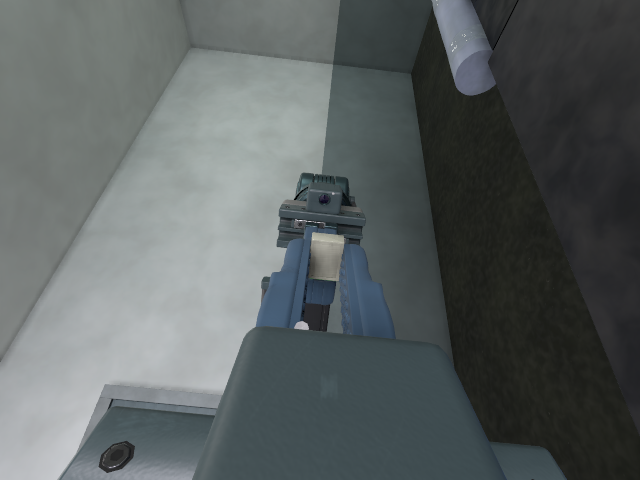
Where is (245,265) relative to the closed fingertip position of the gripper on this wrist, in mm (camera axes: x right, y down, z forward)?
(-562, 183, 2255)

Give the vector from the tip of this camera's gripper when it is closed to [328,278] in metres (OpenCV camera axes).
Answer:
(0.001, 0.011, -0.004)

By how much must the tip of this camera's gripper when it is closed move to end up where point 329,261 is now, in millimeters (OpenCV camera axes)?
(2, 2, -7)

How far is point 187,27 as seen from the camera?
3865mm

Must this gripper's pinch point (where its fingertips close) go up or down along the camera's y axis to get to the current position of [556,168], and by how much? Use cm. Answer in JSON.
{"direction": "up", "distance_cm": 8.7}

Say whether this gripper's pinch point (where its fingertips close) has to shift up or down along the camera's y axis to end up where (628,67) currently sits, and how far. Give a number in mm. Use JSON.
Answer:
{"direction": "up", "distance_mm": 159}

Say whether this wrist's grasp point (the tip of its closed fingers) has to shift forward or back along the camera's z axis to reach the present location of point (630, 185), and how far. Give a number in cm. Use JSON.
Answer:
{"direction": "forward", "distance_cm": 9.9}

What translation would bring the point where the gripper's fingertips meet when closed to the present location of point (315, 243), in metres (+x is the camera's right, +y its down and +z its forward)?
(-0.005, -0.007, -0.012)

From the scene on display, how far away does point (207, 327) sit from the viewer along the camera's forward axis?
214.7cm

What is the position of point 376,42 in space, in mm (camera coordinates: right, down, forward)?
(672, -2348, 3839)

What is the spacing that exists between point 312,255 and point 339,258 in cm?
1.3

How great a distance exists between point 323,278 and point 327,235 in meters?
0.02

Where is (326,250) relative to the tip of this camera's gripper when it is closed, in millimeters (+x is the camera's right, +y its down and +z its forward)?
(0, -3, -10)

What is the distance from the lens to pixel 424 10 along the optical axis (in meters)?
3.53

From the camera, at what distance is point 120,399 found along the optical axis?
1.83 m

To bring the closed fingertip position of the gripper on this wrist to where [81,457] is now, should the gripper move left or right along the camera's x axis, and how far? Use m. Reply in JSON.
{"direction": "left", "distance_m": 0.040}

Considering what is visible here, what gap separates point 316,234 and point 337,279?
2.5 centimetres

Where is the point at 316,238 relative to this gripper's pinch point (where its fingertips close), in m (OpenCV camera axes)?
(-0.005, -0.009, -0.011)

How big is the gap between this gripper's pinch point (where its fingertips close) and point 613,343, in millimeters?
271

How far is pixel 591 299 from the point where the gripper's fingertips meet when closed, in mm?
277
